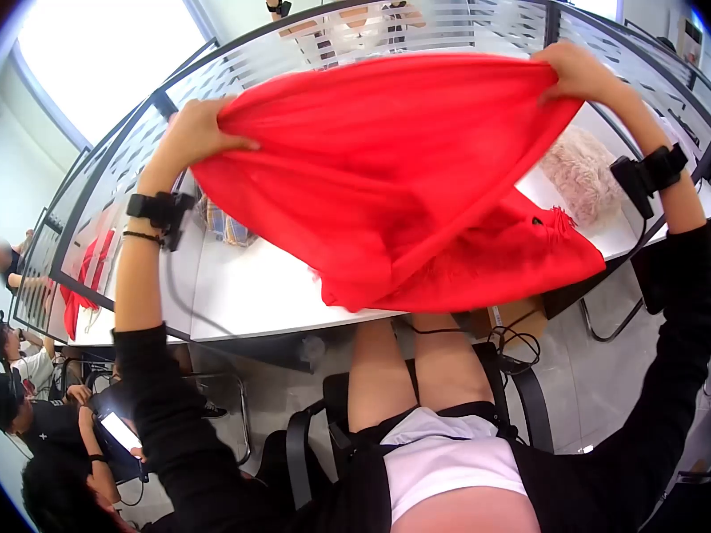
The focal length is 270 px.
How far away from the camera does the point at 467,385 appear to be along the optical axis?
0.50 meters

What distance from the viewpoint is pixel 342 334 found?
1028 millimetres

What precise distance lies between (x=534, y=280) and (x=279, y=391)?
1.20m

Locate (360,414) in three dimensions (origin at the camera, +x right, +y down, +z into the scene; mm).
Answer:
(11, 328, 544)

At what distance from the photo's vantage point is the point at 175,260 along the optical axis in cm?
48.4

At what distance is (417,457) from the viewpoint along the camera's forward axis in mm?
238

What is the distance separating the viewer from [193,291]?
1.768 feet

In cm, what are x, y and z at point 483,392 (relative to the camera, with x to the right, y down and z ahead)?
(27.6, 27.3, 50.0)

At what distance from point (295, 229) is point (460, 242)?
0.897ft

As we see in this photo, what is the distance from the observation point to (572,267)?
14.60 inches

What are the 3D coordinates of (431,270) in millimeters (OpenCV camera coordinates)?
(125, 7, 436)

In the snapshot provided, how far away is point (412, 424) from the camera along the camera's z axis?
0.43m

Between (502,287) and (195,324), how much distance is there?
1.913 feet

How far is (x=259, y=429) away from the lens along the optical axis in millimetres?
1067

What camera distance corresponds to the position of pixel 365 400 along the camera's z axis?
556 millimetres

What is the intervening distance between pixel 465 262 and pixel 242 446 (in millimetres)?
1190

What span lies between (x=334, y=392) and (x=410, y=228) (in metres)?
0.45
